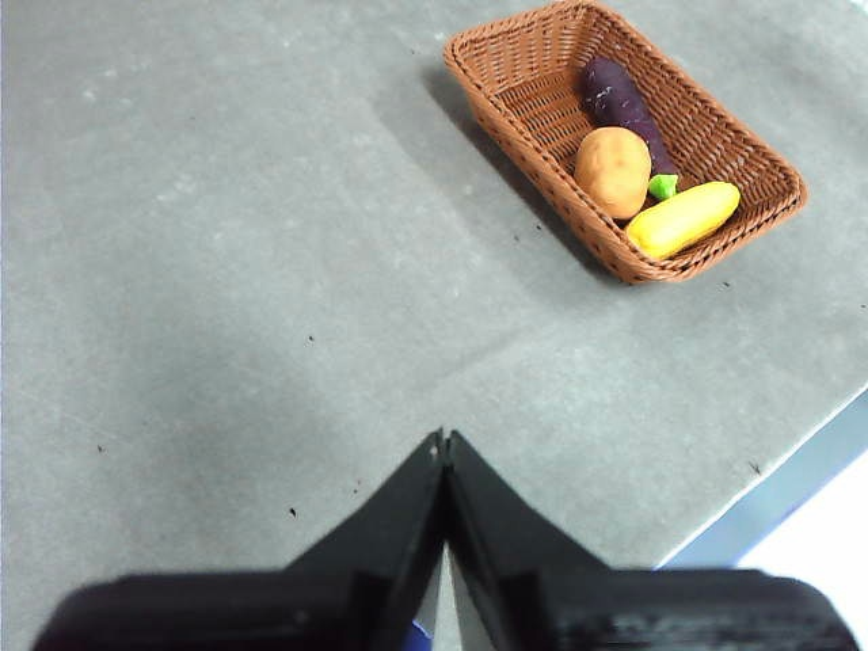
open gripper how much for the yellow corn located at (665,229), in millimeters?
40mm
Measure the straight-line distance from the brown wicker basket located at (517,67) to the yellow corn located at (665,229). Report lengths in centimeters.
22.9cm
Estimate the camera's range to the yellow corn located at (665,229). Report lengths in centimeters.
46.6cm
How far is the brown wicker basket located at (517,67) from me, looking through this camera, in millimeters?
582mm
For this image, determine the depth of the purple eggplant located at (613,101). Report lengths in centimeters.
54.9cm
